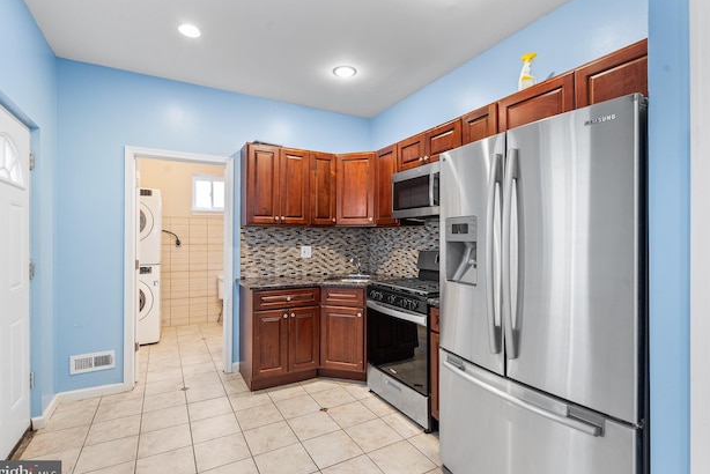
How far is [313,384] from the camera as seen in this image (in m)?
3.31

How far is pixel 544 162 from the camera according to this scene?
1.52 meters

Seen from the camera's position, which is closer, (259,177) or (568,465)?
(568,465)

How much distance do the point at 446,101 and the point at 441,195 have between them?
1552 mm

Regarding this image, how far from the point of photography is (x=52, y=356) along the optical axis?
9.38ft

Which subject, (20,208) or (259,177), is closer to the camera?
(20,208)

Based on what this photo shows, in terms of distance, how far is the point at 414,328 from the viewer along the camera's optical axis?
8.56 feet

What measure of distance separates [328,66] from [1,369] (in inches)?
122

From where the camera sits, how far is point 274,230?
3853mm

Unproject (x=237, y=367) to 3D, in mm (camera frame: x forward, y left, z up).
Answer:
(3643, 1190, -1317)

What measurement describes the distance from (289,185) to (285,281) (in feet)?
3.05

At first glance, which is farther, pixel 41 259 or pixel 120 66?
pixel 120 66

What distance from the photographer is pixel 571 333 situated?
4.65 ft

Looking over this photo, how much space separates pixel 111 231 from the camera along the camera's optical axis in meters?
3.14

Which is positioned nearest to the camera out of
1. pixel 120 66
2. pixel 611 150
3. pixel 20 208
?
pixel 611 150

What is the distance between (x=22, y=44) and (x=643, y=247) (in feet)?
11.3

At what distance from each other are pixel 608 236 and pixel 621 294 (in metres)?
0.21

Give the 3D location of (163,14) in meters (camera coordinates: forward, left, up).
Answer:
(2.43, 1.28, 1.49)

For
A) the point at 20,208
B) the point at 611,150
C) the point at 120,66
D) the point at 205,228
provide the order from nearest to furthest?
the point at 611,150
the point at 20,208
the point at 120,66
the point at 205,228

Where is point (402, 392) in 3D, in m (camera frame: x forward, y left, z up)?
(2.72, -0.36, -1.17)

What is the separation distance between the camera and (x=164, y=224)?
5.24 metres

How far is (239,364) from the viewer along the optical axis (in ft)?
11.9

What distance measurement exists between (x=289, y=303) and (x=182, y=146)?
5.92 ft
